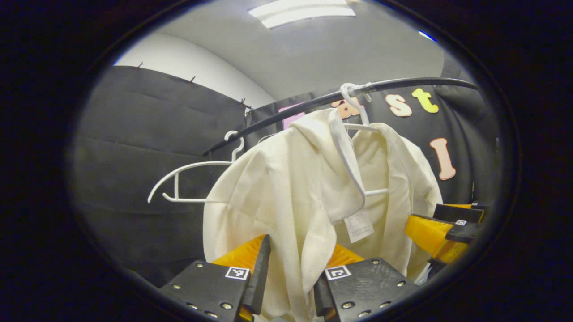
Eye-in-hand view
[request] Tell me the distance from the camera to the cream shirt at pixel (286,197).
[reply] 11.6 centimeters
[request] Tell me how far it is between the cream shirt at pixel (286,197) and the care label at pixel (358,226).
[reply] 15.2 centimeters
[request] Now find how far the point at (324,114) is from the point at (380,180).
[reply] 14.0 centimeters
